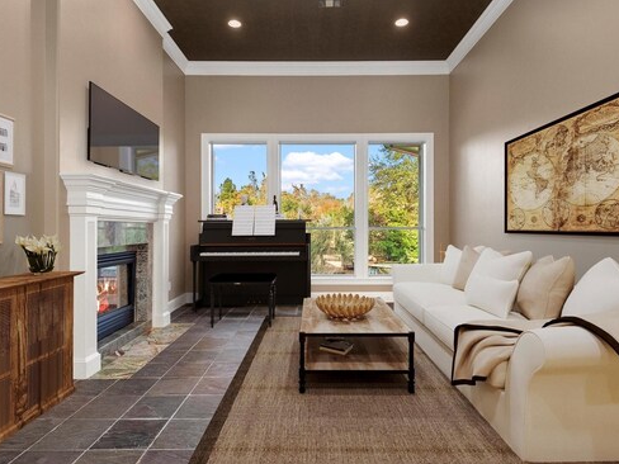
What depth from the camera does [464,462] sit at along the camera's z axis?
1.85 metres

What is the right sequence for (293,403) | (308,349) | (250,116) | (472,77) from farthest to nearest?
(250,116), (472,77), (308,349), (293,403)

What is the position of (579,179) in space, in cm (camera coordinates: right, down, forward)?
(187, -37, 288)

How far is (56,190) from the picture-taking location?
283cm

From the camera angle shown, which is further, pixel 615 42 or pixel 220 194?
pixel 220 194

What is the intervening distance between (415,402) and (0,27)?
3299mm

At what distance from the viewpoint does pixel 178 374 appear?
301cm

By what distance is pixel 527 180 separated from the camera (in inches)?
141

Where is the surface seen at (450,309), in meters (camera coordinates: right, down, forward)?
(1.01, 0.56, 3.00)

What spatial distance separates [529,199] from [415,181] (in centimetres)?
244

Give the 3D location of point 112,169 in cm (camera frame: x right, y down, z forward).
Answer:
(-162, -52, 350)

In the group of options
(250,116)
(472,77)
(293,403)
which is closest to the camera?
(293,403)

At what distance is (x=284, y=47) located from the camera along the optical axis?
5096 millimetres

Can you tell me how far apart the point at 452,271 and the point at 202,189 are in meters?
3.36

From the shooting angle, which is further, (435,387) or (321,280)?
(321,280)

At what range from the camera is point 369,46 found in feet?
16.6

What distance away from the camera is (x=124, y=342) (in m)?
3.71

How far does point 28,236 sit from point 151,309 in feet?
5.40

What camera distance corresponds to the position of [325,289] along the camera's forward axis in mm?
5800

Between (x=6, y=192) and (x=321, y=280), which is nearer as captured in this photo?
(x=6, y=192)

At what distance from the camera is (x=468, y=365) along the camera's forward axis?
2.18 m

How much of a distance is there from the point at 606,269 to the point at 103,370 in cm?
329

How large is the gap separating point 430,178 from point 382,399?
3.85m
